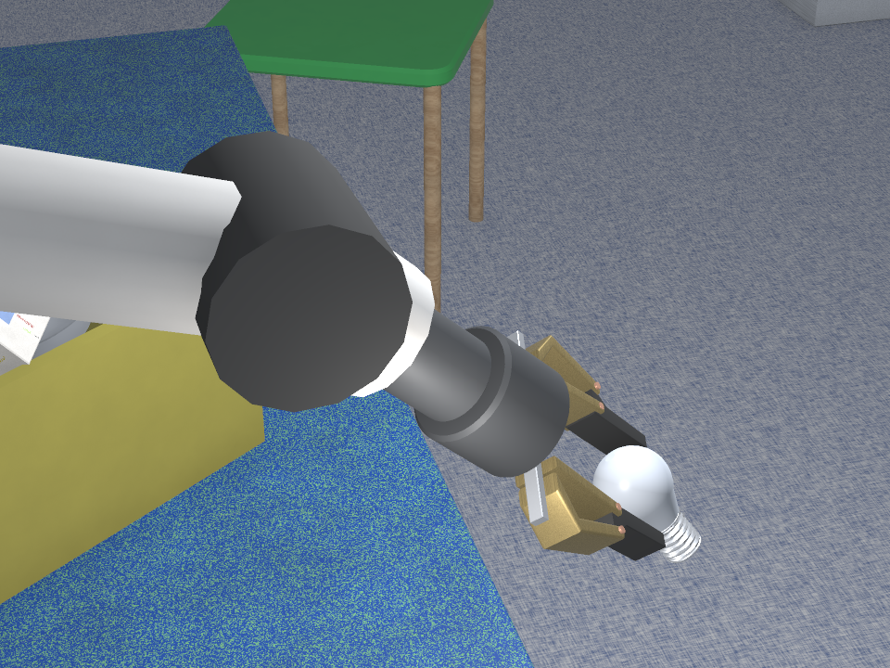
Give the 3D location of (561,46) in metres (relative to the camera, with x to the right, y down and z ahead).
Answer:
(0.279, -0.687, 3.744)

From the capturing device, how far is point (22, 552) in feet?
3.659

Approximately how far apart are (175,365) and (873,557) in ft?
4.216

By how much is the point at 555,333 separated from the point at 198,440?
1.469 m

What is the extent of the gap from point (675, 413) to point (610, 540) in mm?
1586

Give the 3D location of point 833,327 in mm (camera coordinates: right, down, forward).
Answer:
(661, -12, 2657)

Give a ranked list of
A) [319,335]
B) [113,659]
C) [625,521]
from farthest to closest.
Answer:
[113,659] → [625,521] → [319,335]

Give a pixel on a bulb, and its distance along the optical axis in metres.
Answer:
(648,496), 0.925 metres

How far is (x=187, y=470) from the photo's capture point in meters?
1.224

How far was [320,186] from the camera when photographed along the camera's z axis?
28.78 inches

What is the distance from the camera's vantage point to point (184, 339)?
1.169 meters

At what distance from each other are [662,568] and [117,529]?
1099 mm

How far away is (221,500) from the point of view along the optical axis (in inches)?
47.96

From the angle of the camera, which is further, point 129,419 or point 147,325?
point 129,419

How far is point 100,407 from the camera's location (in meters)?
1.125

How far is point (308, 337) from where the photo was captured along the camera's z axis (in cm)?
71.5

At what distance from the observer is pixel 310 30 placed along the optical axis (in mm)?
2565

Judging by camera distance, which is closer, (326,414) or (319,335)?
(319,335)
